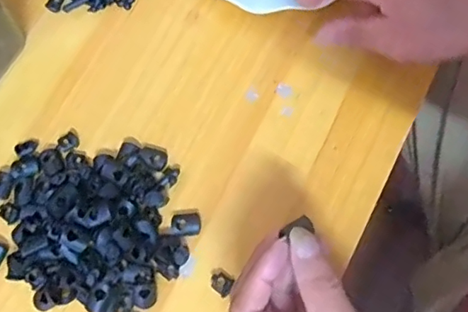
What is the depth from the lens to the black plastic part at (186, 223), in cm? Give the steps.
Edge pixels: (170, 224), (201, 224)
Physical size across the view ≈ 2.2 cm
Size in the image = 201 - 170 = 31 px
Focal length ≈ 520 px
Depth = focal length × physical size / size in the image = 520 × 2.2 / 31 = 36.9 cm
